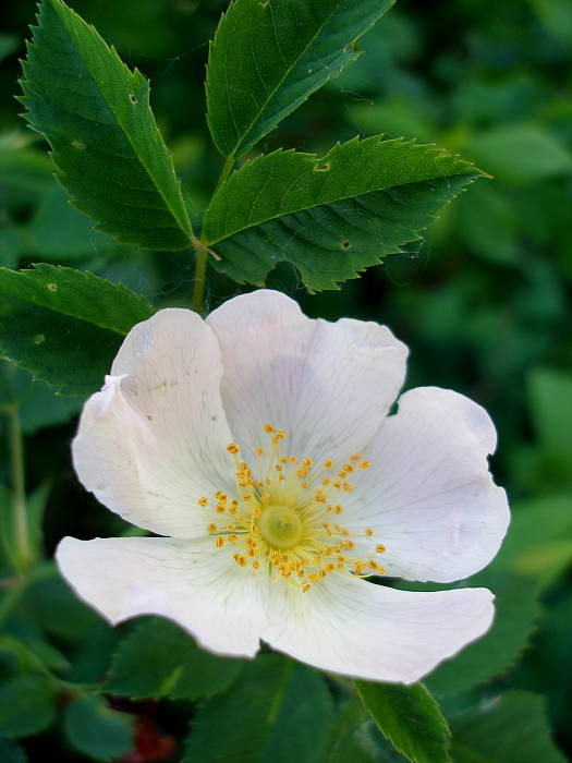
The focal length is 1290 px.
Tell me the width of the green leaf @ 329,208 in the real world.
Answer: About 0.013 m.
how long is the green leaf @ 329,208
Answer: About 0.028 m.
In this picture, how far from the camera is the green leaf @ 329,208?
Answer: About 0.131 m.
